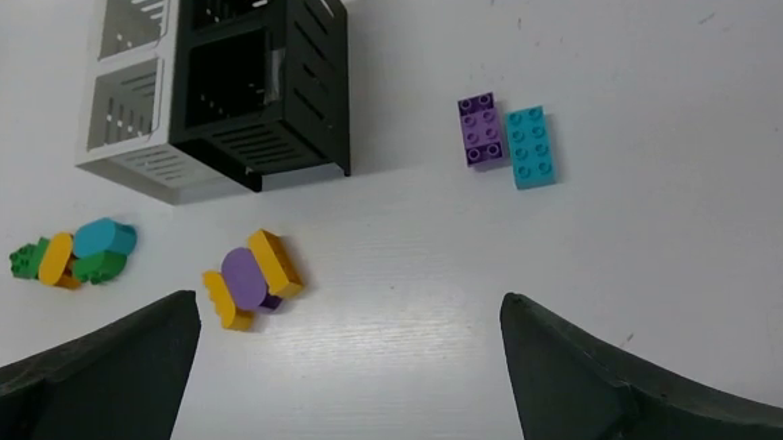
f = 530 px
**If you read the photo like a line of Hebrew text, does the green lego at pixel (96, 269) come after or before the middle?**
after

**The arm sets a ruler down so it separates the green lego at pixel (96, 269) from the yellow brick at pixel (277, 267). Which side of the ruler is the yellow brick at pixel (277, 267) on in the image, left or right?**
right

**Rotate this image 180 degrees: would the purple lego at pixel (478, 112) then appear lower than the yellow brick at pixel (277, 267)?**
yes

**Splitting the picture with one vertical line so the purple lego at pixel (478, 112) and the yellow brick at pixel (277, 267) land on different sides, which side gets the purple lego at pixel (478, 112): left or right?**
right

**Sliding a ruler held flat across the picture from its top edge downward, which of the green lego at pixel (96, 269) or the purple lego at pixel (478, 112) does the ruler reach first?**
the purple lego

